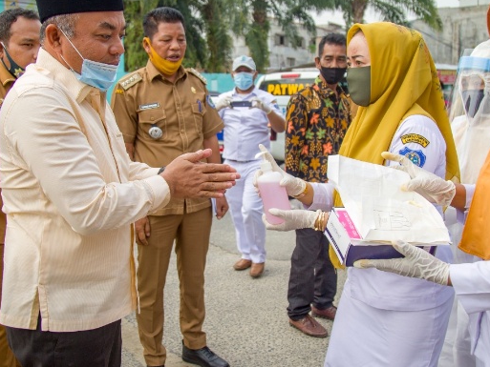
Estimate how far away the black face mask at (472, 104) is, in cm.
287.2
